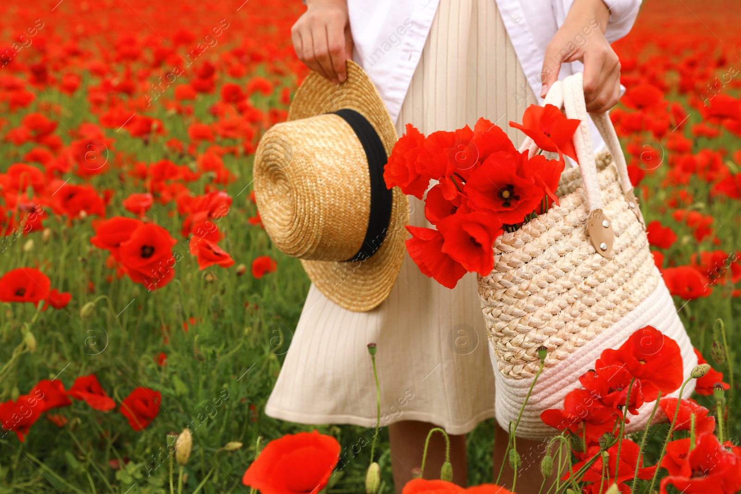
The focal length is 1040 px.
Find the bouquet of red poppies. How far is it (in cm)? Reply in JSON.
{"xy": [477, 187], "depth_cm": 105.8}
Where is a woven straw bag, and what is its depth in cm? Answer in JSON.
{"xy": [574, 280], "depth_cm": 115.3}
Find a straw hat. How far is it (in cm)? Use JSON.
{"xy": [335, 190], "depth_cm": 135.5}
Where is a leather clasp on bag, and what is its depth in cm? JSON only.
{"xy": [600, 233], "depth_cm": 116.9}
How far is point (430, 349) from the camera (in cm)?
146.4
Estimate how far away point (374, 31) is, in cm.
141.9
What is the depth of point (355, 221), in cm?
138.5
